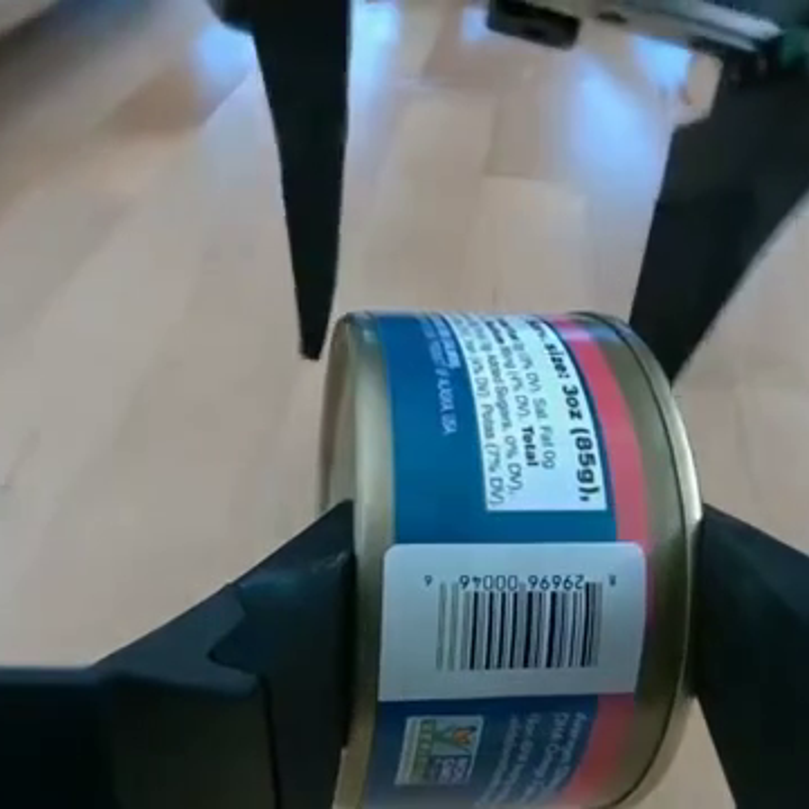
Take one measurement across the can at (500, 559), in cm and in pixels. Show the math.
Real size ≈ 4.3 cm
Opposite edges: (358, 559), (691, 559)
Size in pixels = 691 - 358 = 333 px
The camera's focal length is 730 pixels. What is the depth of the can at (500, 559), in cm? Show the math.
Distance from the camera = focal length * real size / size in pixels = 730 * 4.3 / 333 = 9.4 cm
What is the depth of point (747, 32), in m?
0.143
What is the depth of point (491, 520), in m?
0.092
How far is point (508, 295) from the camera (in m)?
0.275
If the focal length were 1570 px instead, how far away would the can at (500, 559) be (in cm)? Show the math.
Distance from the camera = focal length * real size / size in pixels = 1570 * 4.3 / 333 = 20.3 cm
